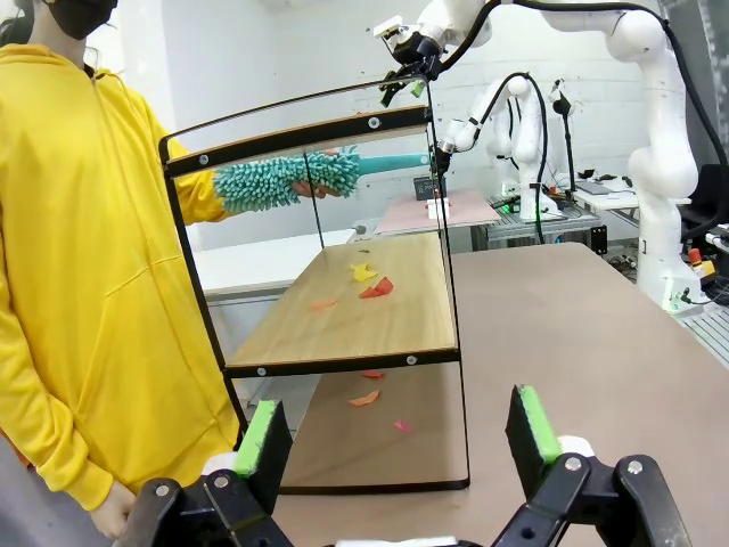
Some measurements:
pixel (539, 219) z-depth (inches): 72
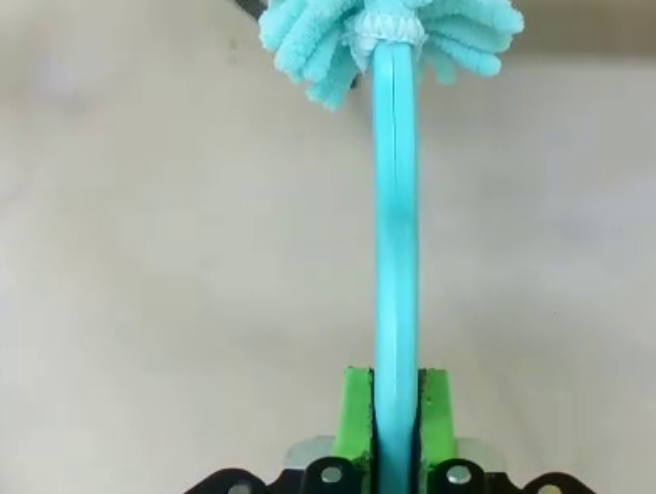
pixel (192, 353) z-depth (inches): 17
